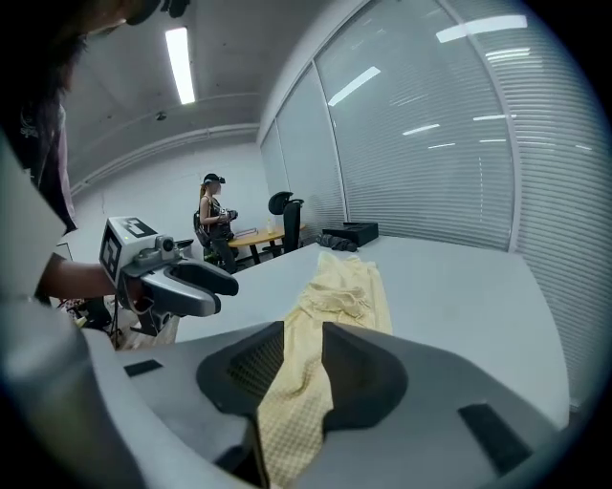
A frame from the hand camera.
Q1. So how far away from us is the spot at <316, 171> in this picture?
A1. Roughly 1358 millimetres.

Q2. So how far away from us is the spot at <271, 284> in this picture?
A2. Roughly 500 millimetres.

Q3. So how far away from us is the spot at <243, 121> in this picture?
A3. Roughly 2366 millimetres.

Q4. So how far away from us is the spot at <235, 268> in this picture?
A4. Roughly 1661 millimetres.

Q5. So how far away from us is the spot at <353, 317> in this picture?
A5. Roughly 269 millimetres.

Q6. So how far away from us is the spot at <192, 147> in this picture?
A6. Roughly 2135 millimetres.

